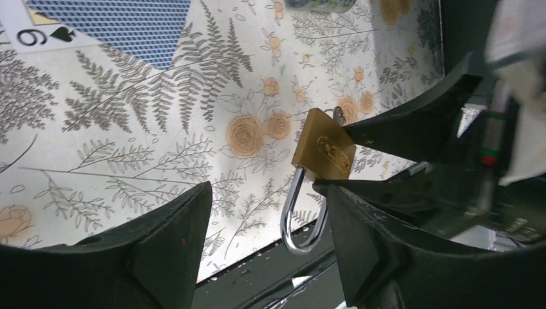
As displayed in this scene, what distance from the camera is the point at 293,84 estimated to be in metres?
0.291

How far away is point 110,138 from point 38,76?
0.177ft

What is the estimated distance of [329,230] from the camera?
335 mm

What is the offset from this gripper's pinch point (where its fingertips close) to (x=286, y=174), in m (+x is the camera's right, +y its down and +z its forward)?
(0.015, -0.001, 0.143)

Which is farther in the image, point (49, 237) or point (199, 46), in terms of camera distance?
point (199, 46)

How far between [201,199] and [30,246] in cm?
13.5

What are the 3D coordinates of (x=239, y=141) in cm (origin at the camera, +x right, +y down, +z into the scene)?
(-3.3, -1.5, 25.7)

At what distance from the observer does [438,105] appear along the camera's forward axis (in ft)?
0.586

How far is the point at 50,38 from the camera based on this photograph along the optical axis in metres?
0.174

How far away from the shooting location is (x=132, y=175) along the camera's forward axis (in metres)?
0.206

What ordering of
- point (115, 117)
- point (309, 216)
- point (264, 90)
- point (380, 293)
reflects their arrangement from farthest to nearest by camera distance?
point (309, 216)
point (264, 90)
point (115, 117)
point (380, 293)

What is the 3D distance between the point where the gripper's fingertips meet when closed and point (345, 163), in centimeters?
10.8

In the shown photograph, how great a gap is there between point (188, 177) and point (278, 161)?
94 millimetres

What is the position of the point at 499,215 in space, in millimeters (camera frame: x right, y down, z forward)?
(118, 30, 143)

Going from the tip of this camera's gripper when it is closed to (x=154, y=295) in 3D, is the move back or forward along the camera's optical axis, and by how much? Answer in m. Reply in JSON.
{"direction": "back", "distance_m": 0.070}

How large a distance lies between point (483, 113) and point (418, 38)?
35.2cm

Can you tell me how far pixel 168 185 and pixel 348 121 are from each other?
225 mm

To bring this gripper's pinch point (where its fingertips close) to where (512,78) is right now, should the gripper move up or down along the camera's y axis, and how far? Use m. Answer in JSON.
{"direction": "up", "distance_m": 0.046}

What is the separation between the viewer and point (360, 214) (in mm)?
99

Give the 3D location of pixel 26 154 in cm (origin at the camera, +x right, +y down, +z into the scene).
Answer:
(-15.5, -0.2, 17.1)

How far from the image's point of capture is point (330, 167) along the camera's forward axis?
22.2 cm

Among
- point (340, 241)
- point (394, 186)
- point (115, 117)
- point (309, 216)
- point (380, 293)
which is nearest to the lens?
point (380, 293)

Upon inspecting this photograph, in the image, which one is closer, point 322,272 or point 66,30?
point 66,30

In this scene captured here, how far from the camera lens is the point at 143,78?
8.15 inches

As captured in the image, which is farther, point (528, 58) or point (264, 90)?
point (264, 90)

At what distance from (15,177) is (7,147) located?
19mm

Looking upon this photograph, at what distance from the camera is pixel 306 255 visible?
31.4cm
